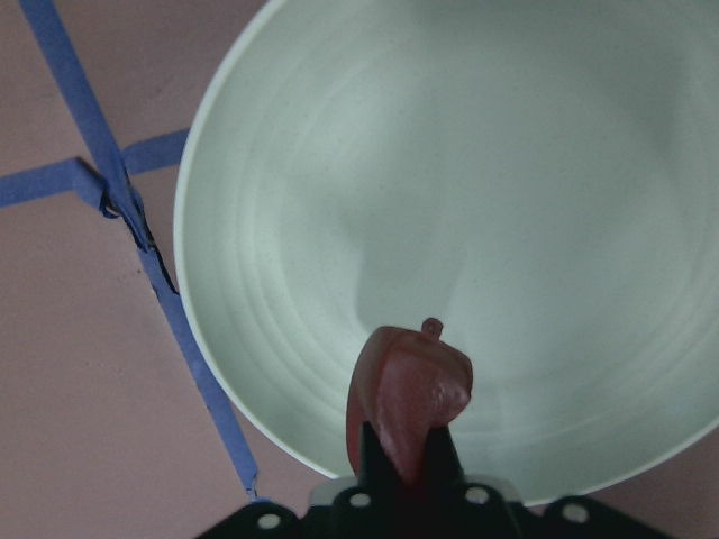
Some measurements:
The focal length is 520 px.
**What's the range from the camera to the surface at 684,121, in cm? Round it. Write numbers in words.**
fifteen centimetres

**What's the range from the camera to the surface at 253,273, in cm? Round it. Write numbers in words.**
seventeen centimetres

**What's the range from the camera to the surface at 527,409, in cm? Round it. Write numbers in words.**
twenty centimetres

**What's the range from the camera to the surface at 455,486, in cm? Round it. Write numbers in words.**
twelve centimetres

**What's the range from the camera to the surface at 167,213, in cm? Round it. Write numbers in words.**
eighteen centimetres

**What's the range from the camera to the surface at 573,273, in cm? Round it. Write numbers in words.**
eighteen centimetres

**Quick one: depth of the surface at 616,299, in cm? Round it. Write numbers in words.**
eighteen centimetres

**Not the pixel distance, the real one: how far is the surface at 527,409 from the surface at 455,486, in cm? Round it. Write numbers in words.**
nine centimetres

